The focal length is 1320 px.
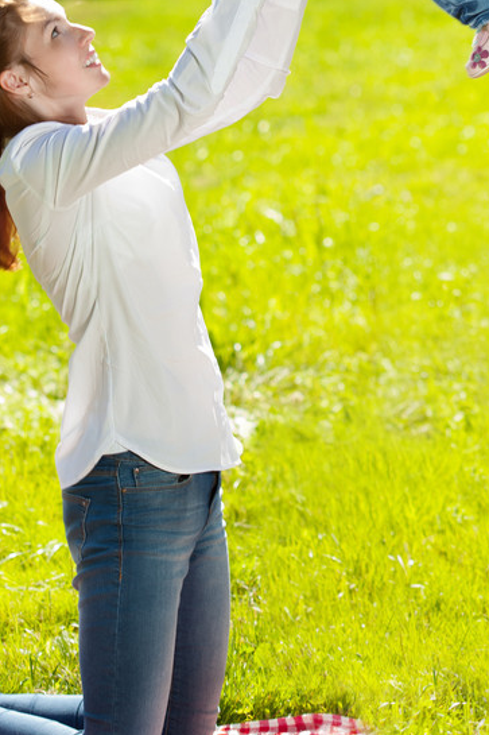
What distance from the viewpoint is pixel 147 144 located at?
296cm

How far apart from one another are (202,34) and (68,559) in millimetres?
2594

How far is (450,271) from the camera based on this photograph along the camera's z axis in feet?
26.2

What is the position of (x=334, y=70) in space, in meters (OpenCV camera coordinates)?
(1.14, -3.72, 16.45)

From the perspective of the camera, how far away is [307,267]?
804 centimetres

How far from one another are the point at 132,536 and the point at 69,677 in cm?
122

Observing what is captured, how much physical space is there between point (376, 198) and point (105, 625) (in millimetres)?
6660

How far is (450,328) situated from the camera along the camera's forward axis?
7.19 m

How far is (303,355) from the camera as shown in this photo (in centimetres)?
692

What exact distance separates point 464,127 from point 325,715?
29.2ft

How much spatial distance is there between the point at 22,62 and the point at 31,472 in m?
2.76

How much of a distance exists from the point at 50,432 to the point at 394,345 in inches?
78.1

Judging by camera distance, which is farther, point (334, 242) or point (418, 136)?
point (418, 136)

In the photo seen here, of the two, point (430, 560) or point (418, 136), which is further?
point (418, 136)

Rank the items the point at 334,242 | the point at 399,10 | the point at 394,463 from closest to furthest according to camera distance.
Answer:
the point at 394,463 → the point at 334,242 → the point at 399,10

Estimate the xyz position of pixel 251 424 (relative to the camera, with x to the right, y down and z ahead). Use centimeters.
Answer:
(3, 25, 606)

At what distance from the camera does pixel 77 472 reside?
3.31m

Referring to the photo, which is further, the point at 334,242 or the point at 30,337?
the point at 334,242

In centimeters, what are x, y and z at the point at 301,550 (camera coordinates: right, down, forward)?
(21, 67, 497)

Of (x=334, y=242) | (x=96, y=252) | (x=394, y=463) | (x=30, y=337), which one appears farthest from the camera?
(x=334, y=242)

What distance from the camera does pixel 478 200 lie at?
9678mm

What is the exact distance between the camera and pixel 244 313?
23.7ft

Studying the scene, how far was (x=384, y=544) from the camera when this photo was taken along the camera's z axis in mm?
4945
